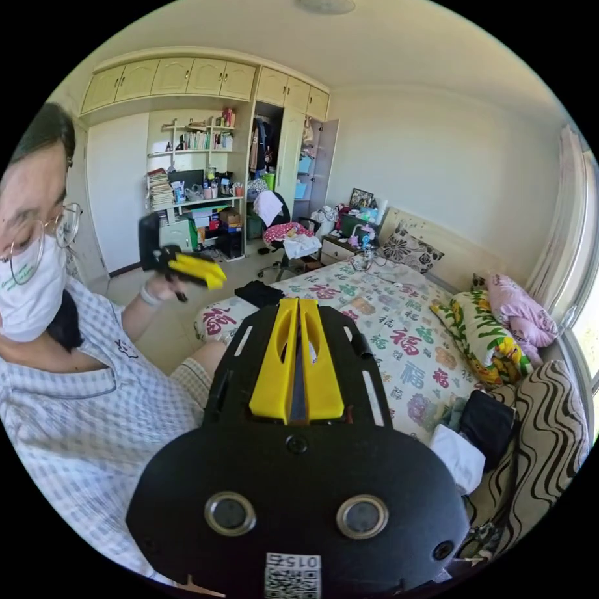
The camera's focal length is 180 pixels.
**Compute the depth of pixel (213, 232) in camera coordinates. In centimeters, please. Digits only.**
246.6

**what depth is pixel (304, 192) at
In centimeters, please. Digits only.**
275.0

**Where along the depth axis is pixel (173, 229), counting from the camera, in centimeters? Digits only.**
179.7

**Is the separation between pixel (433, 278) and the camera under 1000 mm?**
no

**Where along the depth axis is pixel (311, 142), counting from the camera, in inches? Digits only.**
87.8

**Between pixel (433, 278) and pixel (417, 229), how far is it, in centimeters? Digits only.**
59.2

